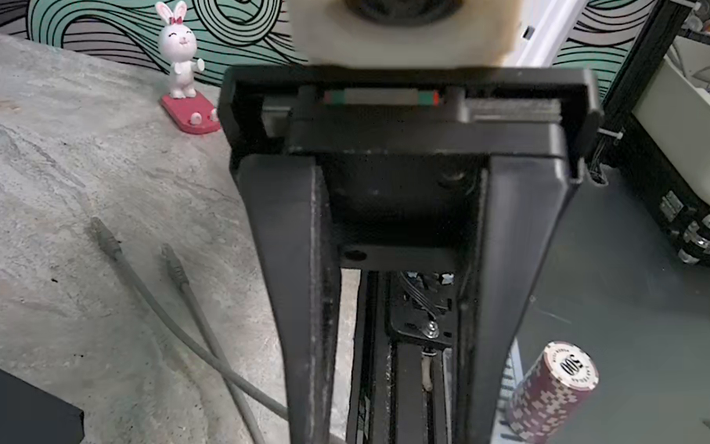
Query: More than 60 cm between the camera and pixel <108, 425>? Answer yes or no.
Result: no
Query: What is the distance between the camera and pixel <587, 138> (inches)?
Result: 5.8 in
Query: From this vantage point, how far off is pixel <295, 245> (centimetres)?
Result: 13.4 cm
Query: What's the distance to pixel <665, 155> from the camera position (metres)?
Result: 0.661 m
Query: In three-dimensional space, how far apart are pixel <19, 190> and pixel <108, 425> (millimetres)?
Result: 250 mm
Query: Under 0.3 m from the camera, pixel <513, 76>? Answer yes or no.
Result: yes
